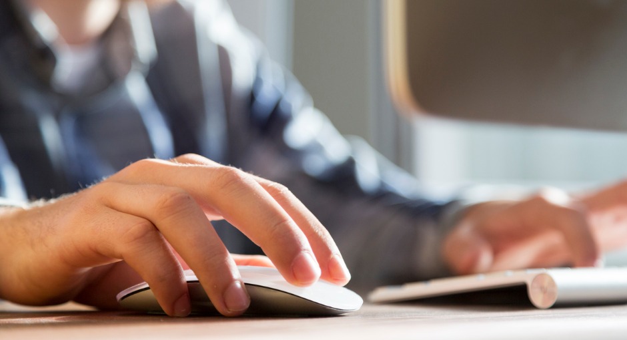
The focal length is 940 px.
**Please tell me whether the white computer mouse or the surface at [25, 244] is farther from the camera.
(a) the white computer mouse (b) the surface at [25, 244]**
(b) the surface at [25, 244]

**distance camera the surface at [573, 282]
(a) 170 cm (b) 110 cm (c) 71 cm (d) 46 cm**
(d) 46 cm

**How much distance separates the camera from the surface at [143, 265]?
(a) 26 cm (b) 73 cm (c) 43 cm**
(c) 43 cm

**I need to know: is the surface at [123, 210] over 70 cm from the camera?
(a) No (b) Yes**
(a) No

